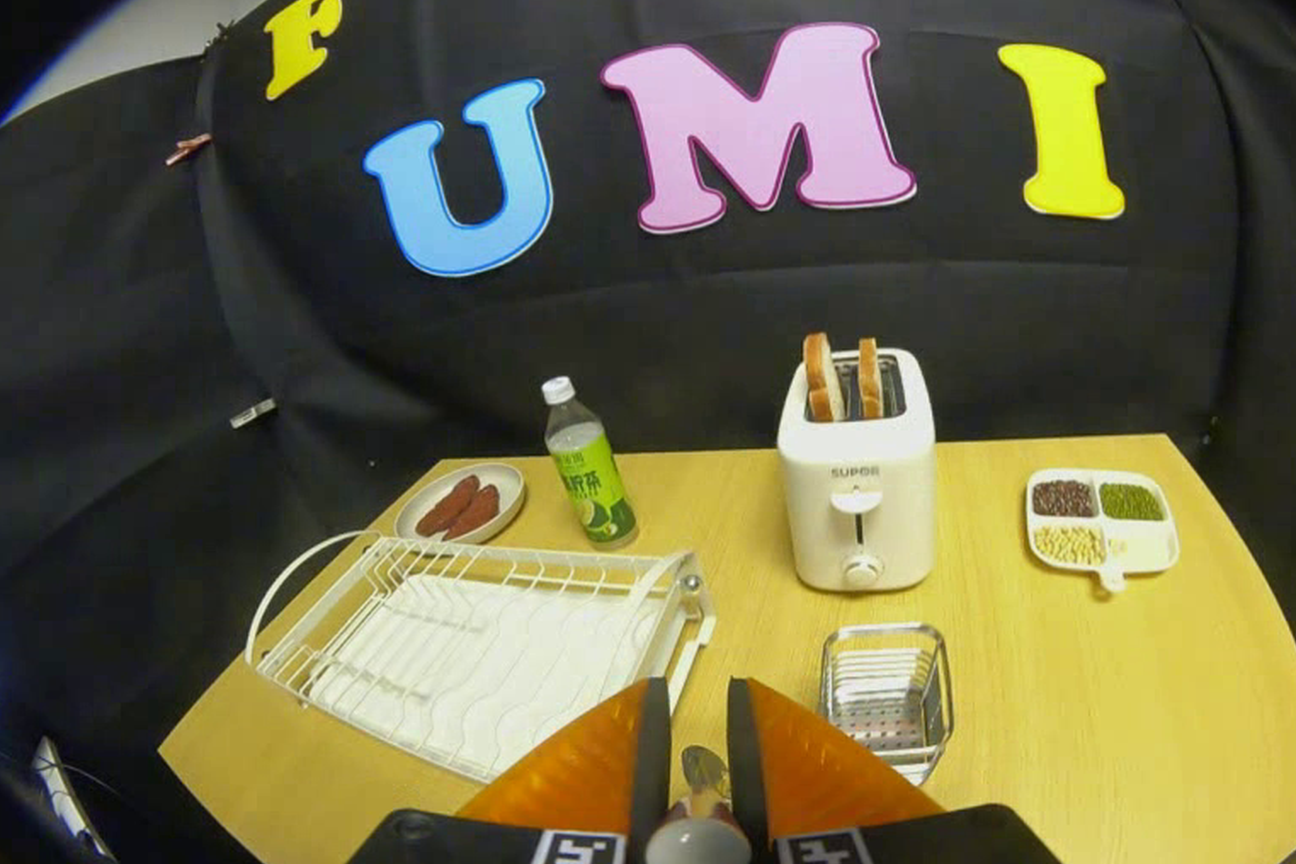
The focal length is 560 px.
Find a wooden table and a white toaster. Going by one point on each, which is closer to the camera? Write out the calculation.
Wooden table: at (1135, 716), depth ≈ 26.7 cm
White toaster: at (858, 473), depth ≈ 38.7 cm
Compare the depths: 26.7 < 38.7
Closer to the camera: wooden table
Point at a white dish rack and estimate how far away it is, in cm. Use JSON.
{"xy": [480, 648], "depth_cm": 46.6}
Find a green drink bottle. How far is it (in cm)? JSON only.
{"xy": [587, 465], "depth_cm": 52.7}
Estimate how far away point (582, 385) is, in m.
0.80
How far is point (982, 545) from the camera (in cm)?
47.6
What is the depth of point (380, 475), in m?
0.99
